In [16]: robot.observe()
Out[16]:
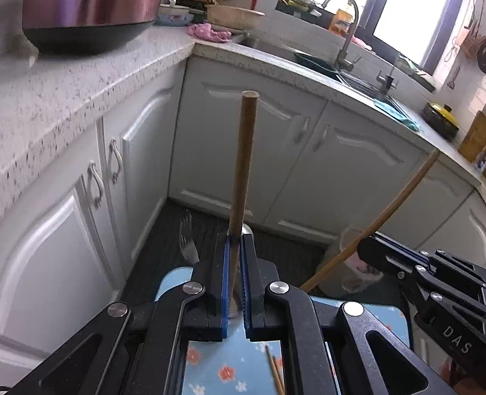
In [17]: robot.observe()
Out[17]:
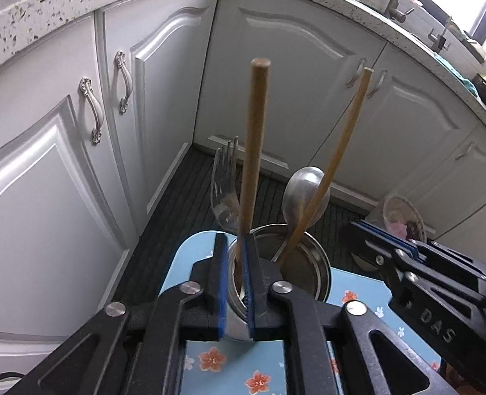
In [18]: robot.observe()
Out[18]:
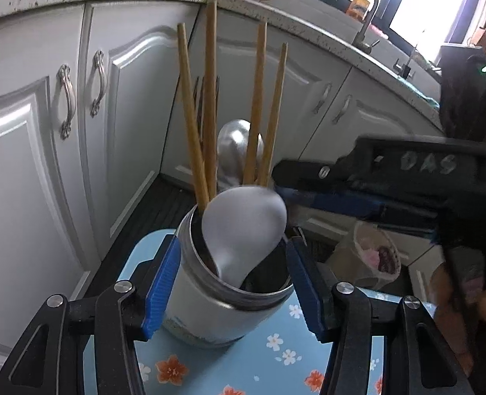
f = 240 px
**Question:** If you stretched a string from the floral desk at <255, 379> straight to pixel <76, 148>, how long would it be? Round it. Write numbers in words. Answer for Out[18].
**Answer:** thirty-seven centimetres

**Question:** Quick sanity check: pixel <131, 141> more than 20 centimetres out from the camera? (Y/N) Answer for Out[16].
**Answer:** Y

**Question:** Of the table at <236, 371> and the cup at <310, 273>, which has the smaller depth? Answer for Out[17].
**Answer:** the cup

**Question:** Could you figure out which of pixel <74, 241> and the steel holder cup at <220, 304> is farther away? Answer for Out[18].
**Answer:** pixel <74, 241>

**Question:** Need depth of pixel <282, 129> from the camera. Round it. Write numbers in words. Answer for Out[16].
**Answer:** seventy-three centimetres

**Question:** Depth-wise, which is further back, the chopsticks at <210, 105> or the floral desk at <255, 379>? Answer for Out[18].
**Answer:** the floral desk

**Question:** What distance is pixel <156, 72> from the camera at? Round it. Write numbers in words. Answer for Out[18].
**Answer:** forty-five centimetres

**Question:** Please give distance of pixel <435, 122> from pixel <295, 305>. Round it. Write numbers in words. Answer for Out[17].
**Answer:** seventy-nine centimetres

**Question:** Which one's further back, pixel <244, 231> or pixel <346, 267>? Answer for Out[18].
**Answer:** pixel <346, 267>

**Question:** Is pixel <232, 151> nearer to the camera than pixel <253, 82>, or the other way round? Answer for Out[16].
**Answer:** pixel <253, 82>

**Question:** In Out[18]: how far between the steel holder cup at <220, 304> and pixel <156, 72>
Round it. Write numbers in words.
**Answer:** fifty centimetres

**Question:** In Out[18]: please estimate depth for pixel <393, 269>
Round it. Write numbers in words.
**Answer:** seventy-six centimetres

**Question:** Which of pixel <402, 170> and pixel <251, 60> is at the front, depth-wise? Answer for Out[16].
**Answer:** pixel <251, 60>

